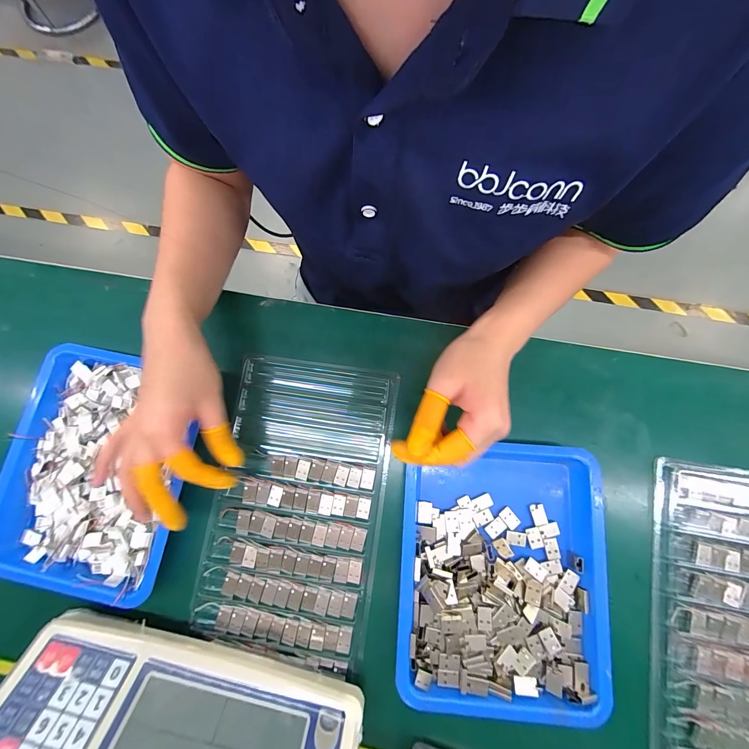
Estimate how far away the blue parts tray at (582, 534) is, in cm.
28.0
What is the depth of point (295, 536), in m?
0.296
